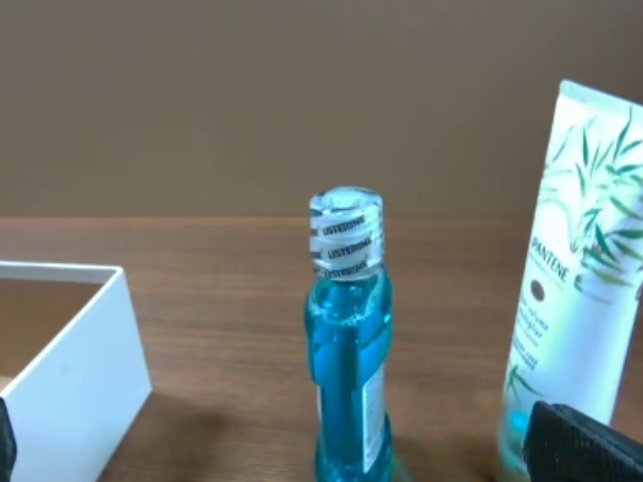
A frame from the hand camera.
[request] Pick the item nearer the photo's left edge: the white tube or the blue mouthwash bottle near (x=347, y=365)?
1. the white tube
2. the blue mouthwash bottle
[reply] 2
[request] Should a hand pushing the white tube toward the gripper rest on its left side, camera's view?
1. yes
2. no
[reply] 2
[request] Moving your eyes upward from the bottom of the picture, which do you hit first: the blue mouthwash bottle near (x=347, y=365) or the white tube?
1. the blue mouthwash bottle
2. the white tube
[reply] 1
[request] A scanner reads this picture one horizontal line at a time, beginning with the top line. Which of the blue mouthwash bottle near (x=347, y=365) or the white tube does it reach first?
1. the blue mouthwash bottle
2. the white tube
[reply] 2
